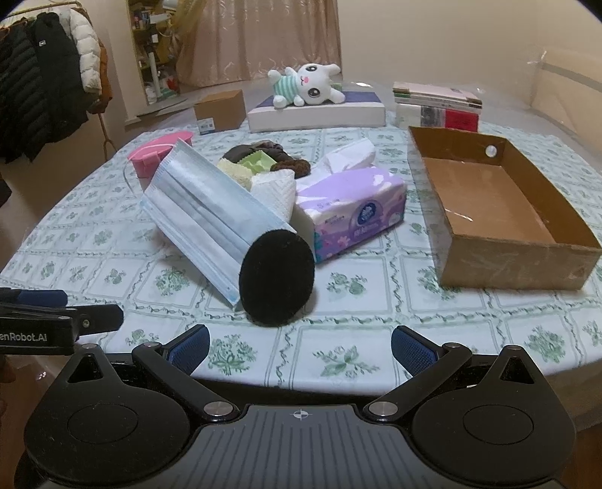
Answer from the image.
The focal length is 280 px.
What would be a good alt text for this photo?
Robot gripper in front of a cluttered table with a face mask, tissues and an empty cardboard box.
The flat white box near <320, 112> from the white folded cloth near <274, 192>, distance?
~48.0cm
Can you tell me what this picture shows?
A robot gripper faces a table with a floral cloth, holding a face mask, a black round object, a purple tissue pack, some folded cloths, an open cardboard box and a plush toy on a box at the back.
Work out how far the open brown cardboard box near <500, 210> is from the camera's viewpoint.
The depth is 33.9cm.
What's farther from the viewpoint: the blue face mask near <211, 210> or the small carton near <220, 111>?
That's the small carton.
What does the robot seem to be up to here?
Possibly sorting table items into a box
